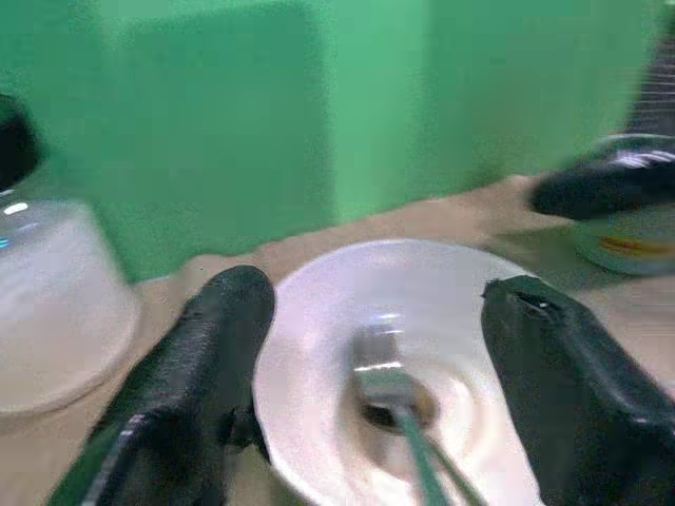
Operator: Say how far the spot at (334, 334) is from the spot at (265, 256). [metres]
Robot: 0.125 metres.
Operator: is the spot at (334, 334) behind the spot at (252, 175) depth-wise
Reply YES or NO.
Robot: NO.
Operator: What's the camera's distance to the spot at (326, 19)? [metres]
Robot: 0.283 metres.
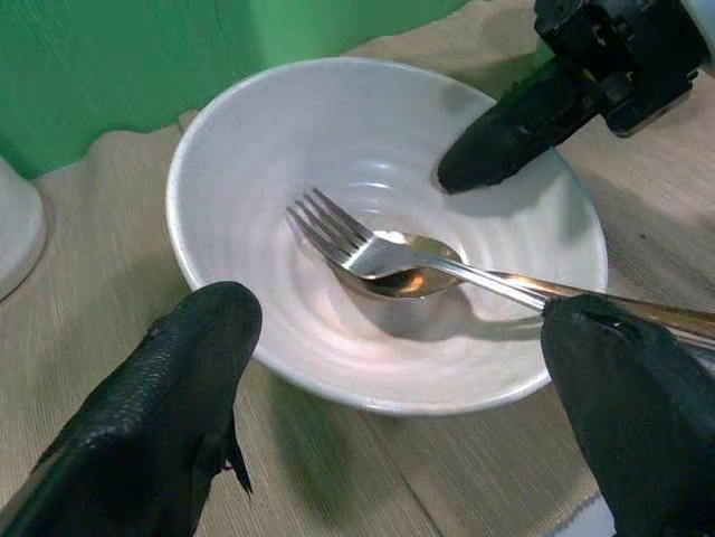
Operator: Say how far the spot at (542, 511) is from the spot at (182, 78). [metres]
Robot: 0.313 metres.
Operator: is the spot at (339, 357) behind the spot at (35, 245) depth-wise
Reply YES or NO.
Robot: NO.
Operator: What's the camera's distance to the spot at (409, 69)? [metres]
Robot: 0.213 metres.
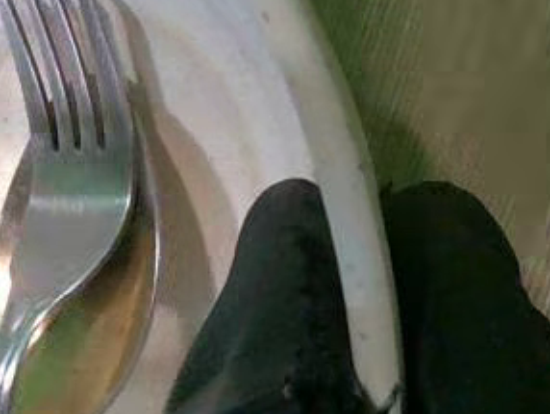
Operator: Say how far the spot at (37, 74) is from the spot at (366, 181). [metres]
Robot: 0.083 metres.
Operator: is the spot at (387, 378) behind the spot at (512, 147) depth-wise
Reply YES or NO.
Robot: NO.
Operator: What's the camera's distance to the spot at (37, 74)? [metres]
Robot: 0.132 metres.
